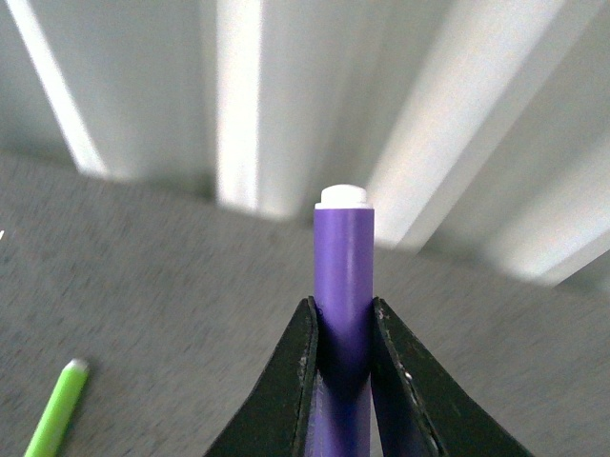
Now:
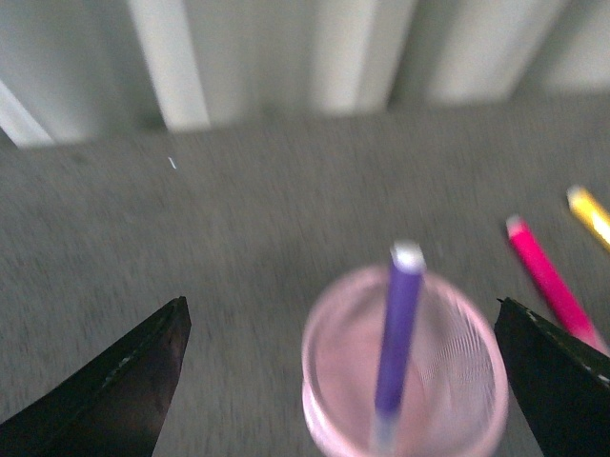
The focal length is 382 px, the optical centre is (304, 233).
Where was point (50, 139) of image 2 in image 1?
[253, 209]
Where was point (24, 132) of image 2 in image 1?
[237, 199]
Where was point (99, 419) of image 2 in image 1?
on the gripper
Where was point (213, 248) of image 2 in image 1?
hidden
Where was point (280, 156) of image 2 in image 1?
[457, 300]
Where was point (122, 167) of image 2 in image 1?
[310, 260]
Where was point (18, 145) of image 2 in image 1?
[225, 205]
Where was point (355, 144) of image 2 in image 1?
[532, 311]
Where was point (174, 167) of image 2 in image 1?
hidden
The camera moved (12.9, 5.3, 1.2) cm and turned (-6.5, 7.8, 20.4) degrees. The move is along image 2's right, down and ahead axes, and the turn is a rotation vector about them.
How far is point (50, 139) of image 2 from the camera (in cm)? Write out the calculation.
In image 1: (253, 209)
Lens distortion: small
Corrected for the turn = (253, 209) rotated by (6.5, -7.8, -20.4) degrees = (186, 194)
Disparity in x = 186 − 50 = 136 px
Pixels from centre = 186 − 304 = -118 px
Depth = (focal length × move right − pixels from centre × move ahead) ÷ disparity = (382 × 12.9 − (-118) × 1.2) ÷ 136 = (4927.8 − (-141.6)) ÷ 136 = 5069.4 ÷ 136 = 37.3 cm
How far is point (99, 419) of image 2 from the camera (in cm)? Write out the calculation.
In image 1: it moves with the camera, so can't triangulate
Depth by eye ≈ 6.4 cm
